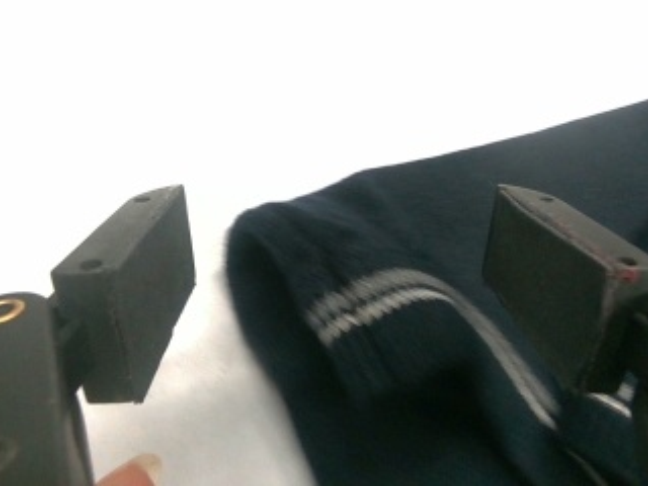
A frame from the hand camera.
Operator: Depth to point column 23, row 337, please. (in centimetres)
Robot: Point column 23, row 337 sits about 6.4 centimetres away.
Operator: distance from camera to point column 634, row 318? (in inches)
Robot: Looks like 3.1 inches.
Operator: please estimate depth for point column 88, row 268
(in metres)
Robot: 0.073 metres.
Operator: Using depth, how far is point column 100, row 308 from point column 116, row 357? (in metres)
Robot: About 0.009 metres.
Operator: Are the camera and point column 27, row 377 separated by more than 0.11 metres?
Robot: no
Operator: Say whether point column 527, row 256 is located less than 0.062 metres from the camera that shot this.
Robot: no
